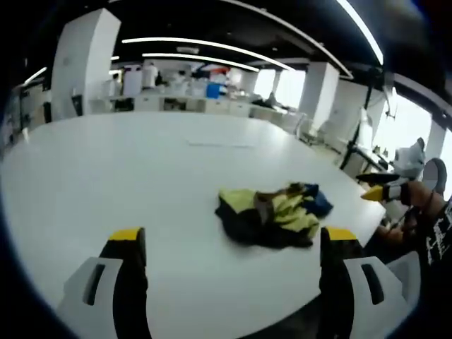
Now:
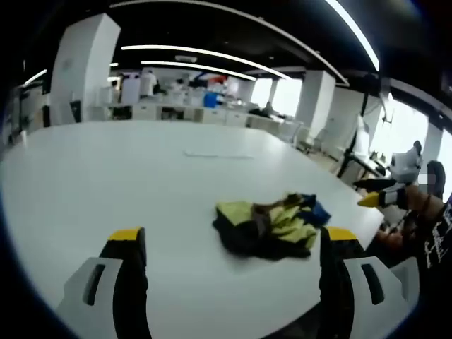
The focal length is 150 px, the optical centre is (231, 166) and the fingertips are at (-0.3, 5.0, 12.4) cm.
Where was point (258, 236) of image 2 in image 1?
[260, 224]
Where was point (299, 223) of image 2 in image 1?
[301, 212]
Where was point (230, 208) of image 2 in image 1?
[233, 196]
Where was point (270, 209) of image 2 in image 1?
[273, 197]
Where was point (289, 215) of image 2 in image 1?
[291, 204]
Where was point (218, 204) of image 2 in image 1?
[221, 192]
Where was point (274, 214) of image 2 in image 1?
[277, 202]
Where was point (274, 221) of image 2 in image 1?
[276, 209]
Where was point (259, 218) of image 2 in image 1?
[262, 206]
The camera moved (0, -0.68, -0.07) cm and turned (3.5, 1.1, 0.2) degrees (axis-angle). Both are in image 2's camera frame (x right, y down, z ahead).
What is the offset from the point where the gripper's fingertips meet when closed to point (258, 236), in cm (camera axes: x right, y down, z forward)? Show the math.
Same point in image 1: (260, 224)
Lens distortion: small
With the camera's turn undone = (260, 224) rotated by (-3.5, -1.1, -0.2) degrees = (258, 234)
Disparity in y = 234 - 236 = -2 px, too small to triangulate
Depth ≈ 22.5 cm
Right of the camera ≈ 4.4 cm
Down from the camera ≈ 11.5 cm
Offset = (right, down, depth) - fingertips = (4.4, 11.5, 22.5) - (-0.3, 5.0, 12.4) = (4.7, 6.5, 10.1) cm
Between the fingers? no
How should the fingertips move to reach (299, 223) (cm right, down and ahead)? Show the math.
Same point in image 1: (301, 212)
Lens distortion: too large to triangulate
Depth ≈ 28.9 cm
Right of the camera ≈ 14.8 cm
Down from the camera ≈ 12.4 cm
Offset = (right, down, depth) - fingertips = (14.8, 12.4, 28.9) - (-0.3, 5.0, 12.4) = (15.1, 7.4, 16.5) cm
Between the fingers? no
